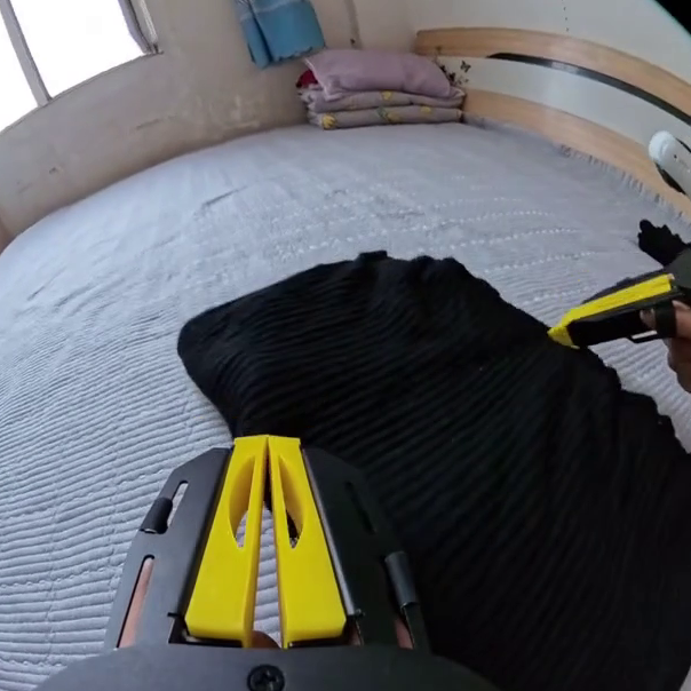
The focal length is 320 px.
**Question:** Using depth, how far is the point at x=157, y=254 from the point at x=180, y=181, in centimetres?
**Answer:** about 57.5 centimetres

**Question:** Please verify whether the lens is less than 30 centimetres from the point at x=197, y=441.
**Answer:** yes

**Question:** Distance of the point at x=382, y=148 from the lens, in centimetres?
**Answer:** about 85.5 centimetres

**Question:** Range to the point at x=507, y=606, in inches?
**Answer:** about 4.3 inches

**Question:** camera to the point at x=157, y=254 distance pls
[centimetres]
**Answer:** about 46.2 centimetres

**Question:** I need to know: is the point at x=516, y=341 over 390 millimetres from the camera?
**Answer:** no

